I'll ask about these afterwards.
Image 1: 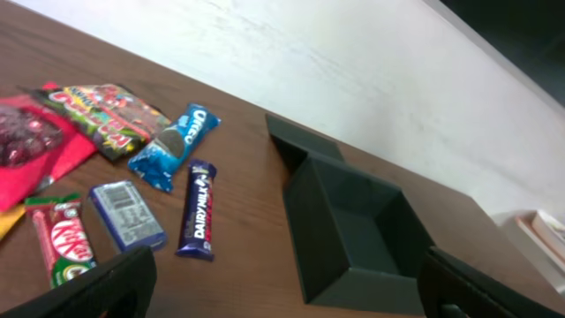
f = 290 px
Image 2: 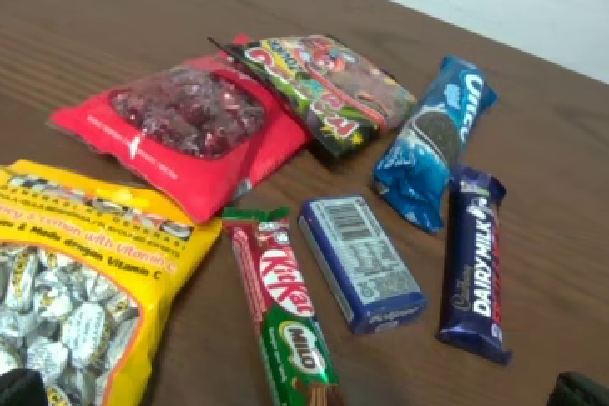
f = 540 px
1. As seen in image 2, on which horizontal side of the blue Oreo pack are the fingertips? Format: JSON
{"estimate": "left"}
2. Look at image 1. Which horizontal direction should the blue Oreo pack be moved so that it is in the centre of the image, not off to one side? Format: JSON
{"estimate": "right"}
